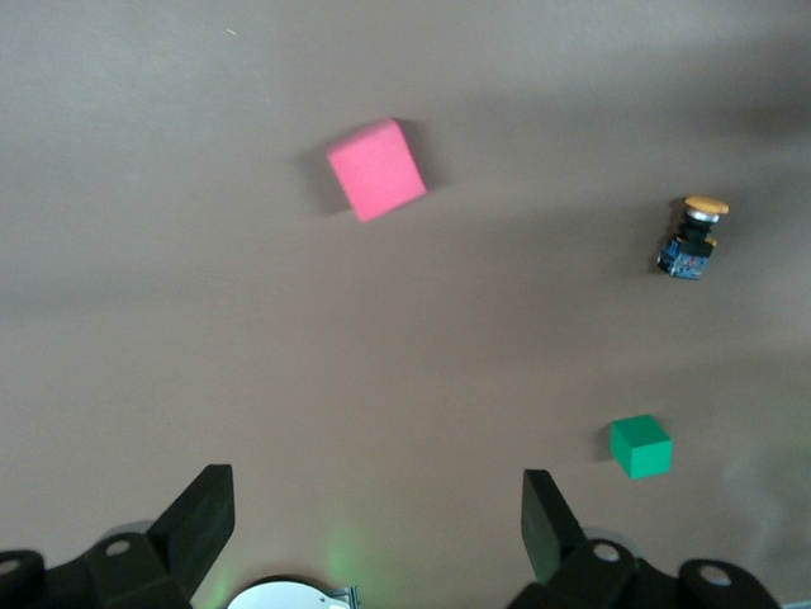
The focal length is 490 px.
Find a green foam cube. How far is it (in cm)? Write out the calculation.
Position in the image: (640, 443)
Edges: (635, 416), (647, 476)
Apparent size = sqrt((647 - 635)^2 + (476 - 416)^2) = 61 px
True size: about 7.0 cm
Distance from the camera = focal length * true size / apparent size = 490 * 7.0 / 61 = 56.2 cm
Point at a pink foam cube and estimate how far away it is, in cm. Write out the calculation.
Position in the image: (373, 164)
Edges: (358, 132), (396, 207)
Apparent size = sqrt((396 - 358)^2 + (207 - 132)^2) = 84 px
True size: about 6.5 cm
Distance from the camera = focal length * true size / apparent size = 490 * 6.5 / 84 = 37.9 cm
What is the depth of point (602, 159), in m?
0.466
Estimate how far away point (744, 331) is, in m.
0.571
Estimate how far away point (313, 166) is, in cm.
43.6
